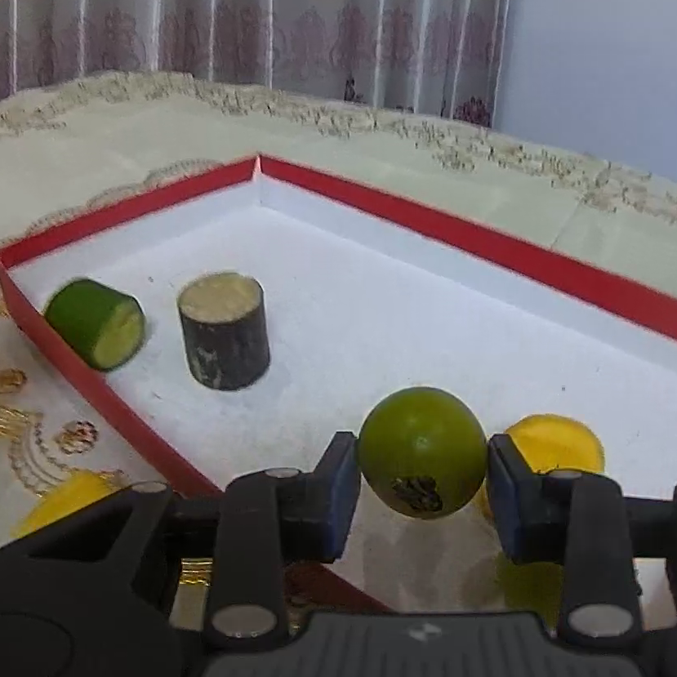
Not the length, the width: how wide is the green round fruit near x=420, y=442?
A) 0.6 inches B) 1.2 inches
B
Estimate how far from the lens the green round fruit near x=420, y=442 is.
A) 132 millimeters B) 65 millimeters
A
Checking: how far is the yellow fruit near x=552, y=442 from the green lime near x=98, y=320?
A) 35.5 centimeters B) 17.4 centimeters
B
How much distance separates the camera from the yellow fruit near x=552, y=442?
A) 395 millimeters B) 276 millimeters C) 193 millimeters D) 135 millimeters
C
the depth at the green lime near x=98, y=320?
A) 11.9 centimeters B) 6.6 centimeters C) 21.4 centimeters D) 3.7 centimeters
C
